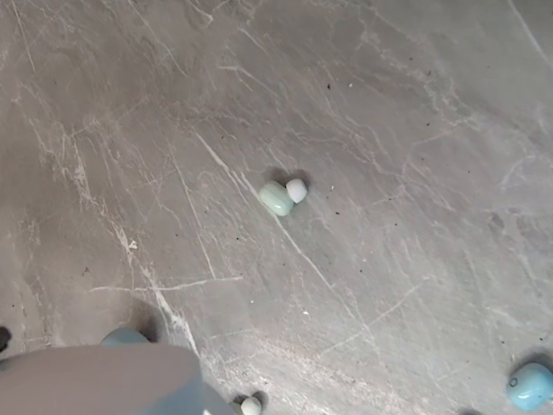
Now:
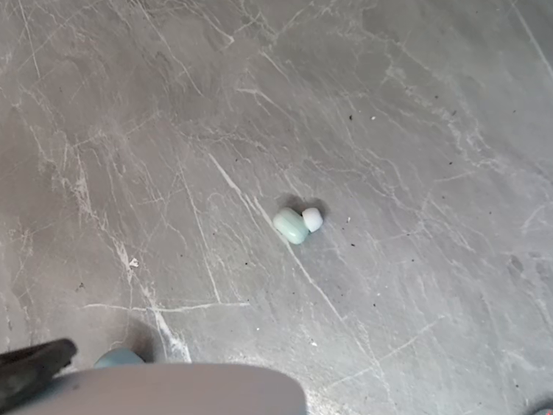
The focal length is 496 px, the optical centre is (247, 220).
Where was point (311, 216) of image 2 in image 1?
[294, 187]
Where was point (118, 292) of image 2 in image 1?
[120, 274]
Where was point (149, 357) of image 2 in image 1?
[151, 335]
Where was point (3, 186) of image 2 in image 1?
[9, 179]
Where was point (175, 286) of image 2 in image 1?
[173, 265]
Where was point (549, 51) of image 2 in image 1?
[520, 2]
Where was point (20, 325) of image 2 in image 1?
[34, 311]
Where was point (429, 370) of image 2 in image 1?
[417, 332]
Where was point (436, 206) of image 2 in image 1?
[416, 169]
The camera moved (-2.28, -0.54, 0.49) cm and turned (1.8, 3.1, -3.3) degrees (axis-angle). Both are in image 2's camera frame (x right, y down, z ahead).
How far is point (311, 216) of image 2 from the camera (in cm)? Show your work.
In image 1: (294, 187)
Lens distortion: small
Corrected for the turn = (294, 187) rotated by (-1.8, -3.1, 3.3) degrees = (268, 205)
Disparity in x = 268 - 311 = -43 px
Pixels from centre = 268 - 247 = 21 px
Depth = (focal length * move right - pixels from centre * move ahead) / disparity = (496 * (-2.28) - 21 * 0.49) / (-43) = (-1130.88 - 10.29) / (-43) = -1141.17 / (-43) = 26.5 cm
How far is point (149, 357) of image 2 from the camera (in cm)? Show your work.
In image 1: (151, 335)
Lens distortion: small, but non-square pixels can throw off triangulation
Estimated depth ~ 34.1 cm
